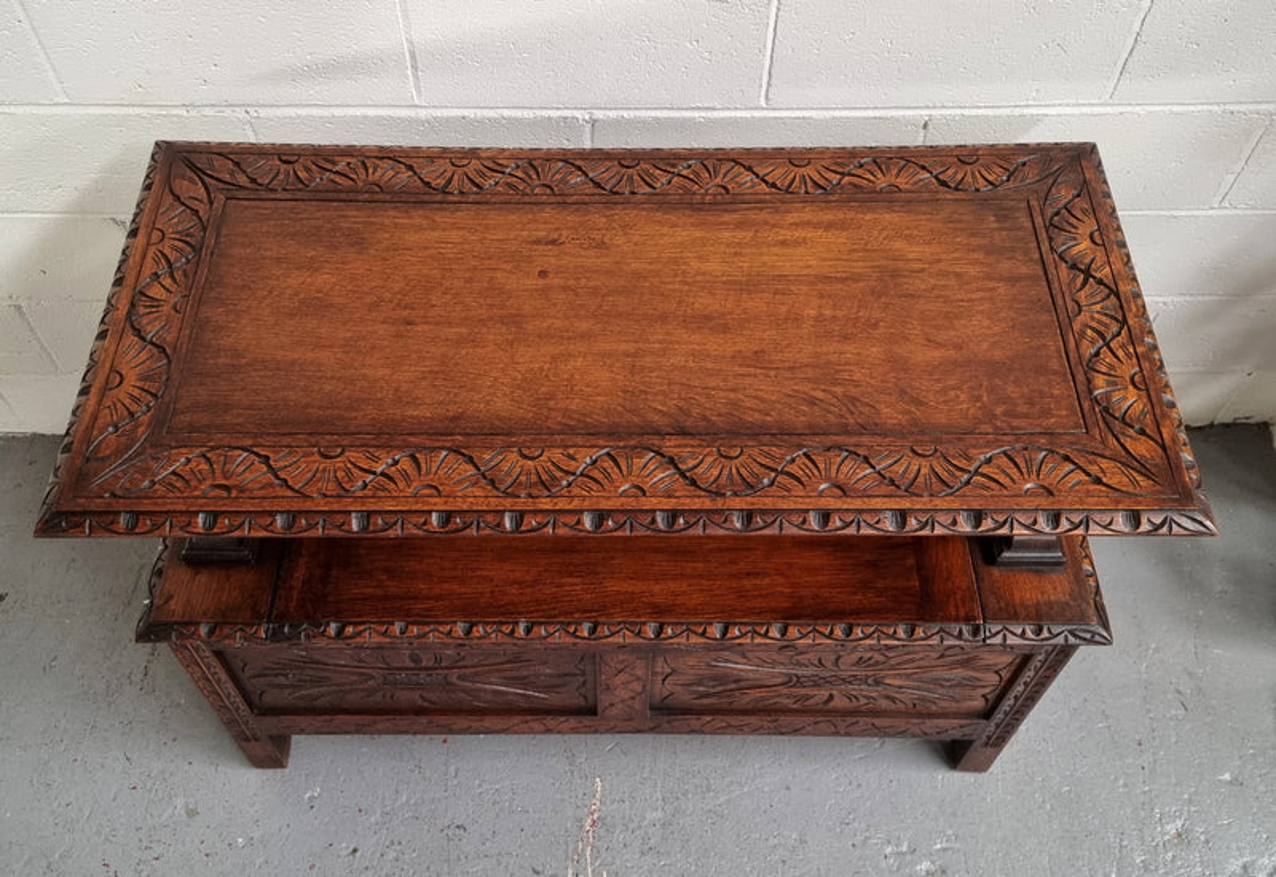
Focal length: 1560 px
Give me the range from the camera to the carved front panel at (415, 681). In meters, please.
1.71

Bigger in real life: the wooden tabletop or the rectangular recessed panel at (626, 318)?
wooden tabletop

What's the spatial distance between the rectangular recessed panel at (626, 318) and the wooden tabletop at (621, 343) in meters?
0.03

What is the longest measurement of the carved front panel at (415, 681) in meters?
0.39

